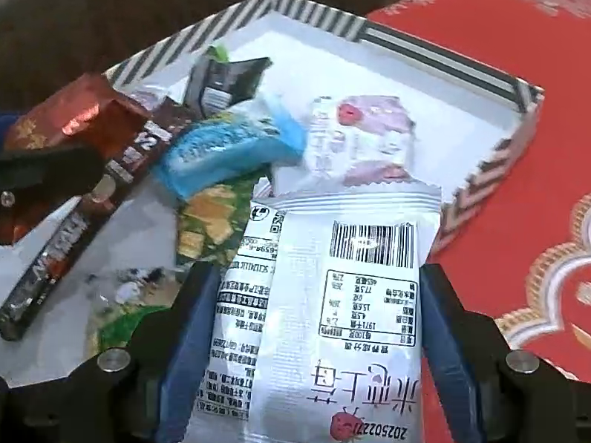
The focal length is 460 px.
**Question:** After applying np.flipud to the image, which would appear lower, the blue packet seen at (256, 134) or the barcode seen at (356, 242)?
**Answer:** the blue packet

**Question:** Should the photographer's focus distance for the barcode seen at (356, 242) be set farther or nearer compared with that for the blue packet seen at (256, 134)?
**Answer:** nearer

**Question:** From the camera's viewpoint, on which side of the barcode seen at (356, 242) is the blue packet seen at (256, 134) located: right or left?
**Answer:** left

**Question:** Suppose the barcode seen at (356, 242) is to be moved into the blue packet seen at (256, 134)'s column of the photo. Is the needed shift toward the right?
**Answer:** no

**Question:** If the blue packet seen at (256, 134) were picked up and set down right beside the barcode seen at (356, 242), would it have moved mostly away from the camera or toward the camera?
**Answer:** toward the camera

